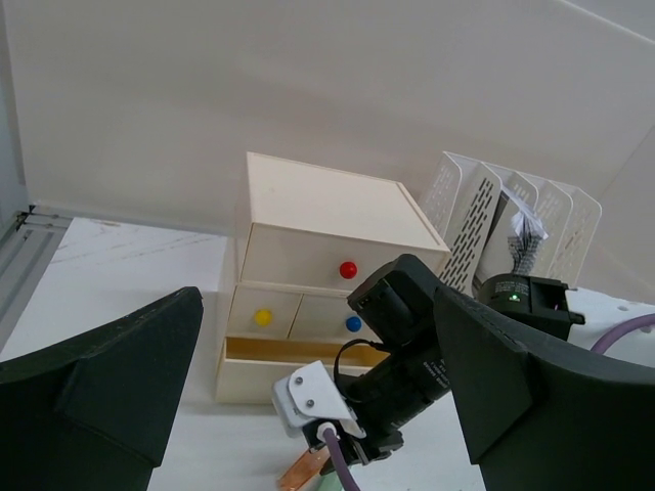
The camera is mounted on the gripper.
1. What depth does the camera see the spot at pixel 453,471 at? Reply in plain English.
The spot at pixel 453,471 sits about 19.8 inches away.
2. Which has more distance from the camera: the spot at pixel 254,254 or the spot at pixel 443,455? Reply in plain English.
The spot at pixel 443,455 is farther.
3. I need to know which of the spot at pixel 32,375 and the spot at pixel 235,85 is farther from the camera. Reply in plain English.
I'd go with the spot at pixel 235,85.
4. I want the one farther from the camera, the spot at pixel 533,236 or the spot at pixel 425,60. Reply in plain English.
The spot at pixel 425,60, I'd say.
